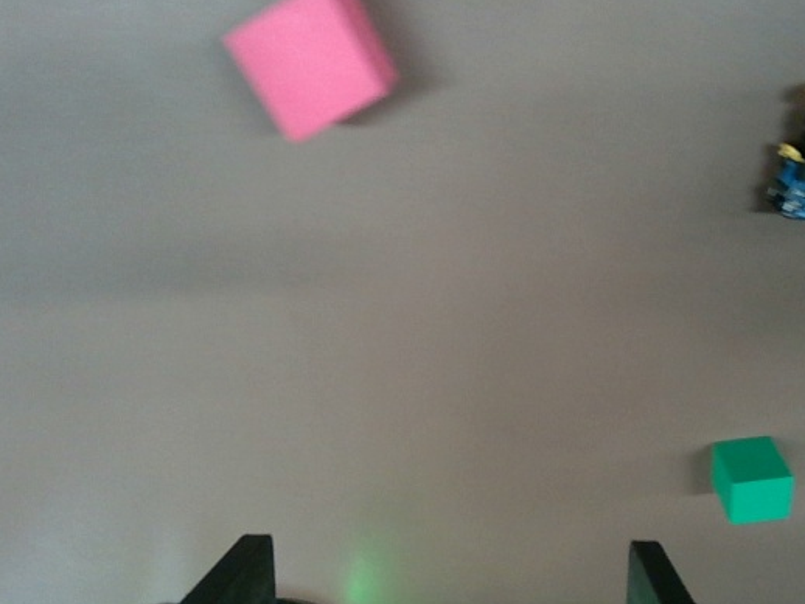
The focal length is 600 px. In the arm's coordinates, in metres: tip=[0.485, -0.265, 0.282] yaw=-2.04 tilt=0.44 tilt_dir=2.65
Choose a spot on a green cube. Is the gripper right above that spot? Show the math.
Green cube: at (752, 477)
Where the gripper would land: (475, 223)
Error right in the image ≈ 0.220 m
Error up in the image ≈ -0.206 m
Image right, in the arm's axes = (cos(yaw), sin(yaw)) = (cos(-2.04), sin(-2.04)) = (-0.452, -0.892)
Image up, in the arm's axes = (-sin(yaw), cos(yaw)) = (0.892, -0.452)
Move = error right × image right + error up × image up = 0.220 × (-0.452, -0.892) + (-0.206) × (0.892, -0.452) = (-0.283, -0.103) m
New position = tip + move = (0.485, -0.265) + (-0.283, -0.103) = (0.202, -0.368) m
Distance to move = √((-0.283)² + (-0.103)²) = 0.301 m
Lined up (within 0.02 m)? 0.301 ≥ 0.02, so no
